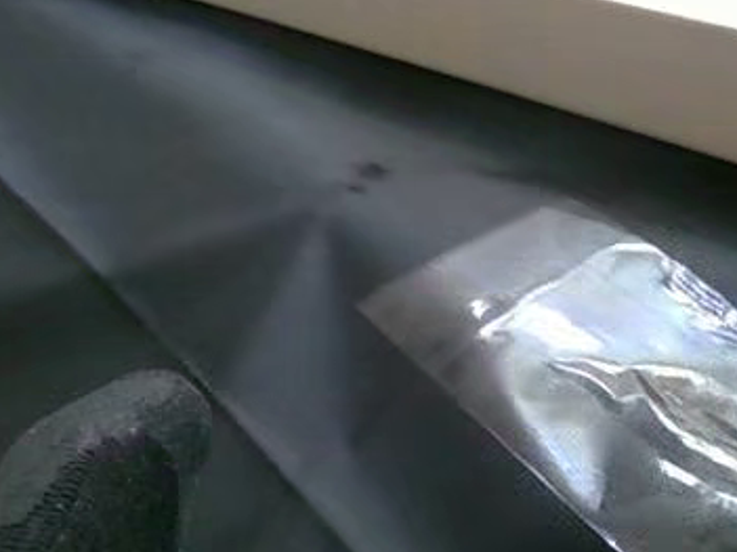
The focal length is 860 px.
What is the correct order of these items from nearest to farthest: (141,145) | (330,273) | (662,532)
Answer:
(662,532) < (330,273) < (141,145)

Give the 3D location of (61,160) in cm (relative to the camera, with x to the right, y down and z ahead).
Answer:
(-8.0, -3.0, 22.9)

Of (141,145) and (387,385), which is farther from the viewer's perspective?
(141,145)

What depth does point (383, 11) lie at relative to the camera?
8.42 inches

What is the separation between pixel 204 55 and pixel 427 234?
0.383 feet

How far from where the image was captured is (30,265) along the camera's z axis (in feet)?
0.652

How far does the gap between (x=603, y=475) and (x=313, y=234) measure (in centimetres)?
8.1

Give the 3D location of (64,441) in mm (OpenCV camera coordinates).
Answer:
(-27, 15, 78)

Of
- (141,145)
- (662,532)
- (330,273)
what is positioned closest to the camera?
(662,532)

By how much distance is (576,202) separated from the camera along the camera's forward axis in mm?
175

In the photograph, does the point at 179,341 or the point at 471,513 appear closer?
the point at 471,513

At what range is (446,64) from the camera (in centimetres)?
21.0

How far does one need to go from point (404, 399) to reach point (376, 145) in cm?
7.9

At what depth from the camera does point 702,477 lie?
12.2cm

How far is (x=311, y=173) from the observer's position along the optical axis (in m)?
0.198

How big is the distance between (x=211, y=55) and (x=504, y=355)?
151 millimetres

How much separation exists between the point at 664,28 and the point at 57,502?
14.2cm

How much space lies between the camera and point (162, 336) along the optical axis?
174 mm

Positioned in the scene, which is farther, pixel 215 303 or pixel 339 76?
pixel 339 76

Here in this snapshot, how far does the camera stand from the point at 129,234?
197mm

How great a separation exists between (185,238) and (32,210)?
0.048 metres

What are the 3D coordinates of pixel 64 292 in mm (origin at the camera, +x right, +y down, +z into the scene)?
(-66, 4, 189)

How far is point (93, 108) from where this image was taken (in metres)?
0.248
